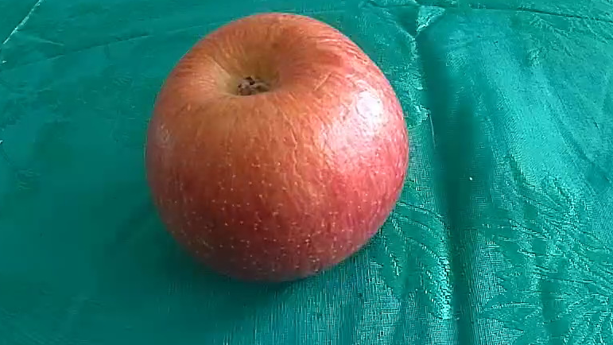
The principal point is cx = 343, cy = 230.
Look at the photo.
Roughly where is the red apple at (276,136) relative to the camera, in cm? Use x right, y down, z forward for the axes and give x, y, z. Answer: [-1.5, -2.2, 9.4]
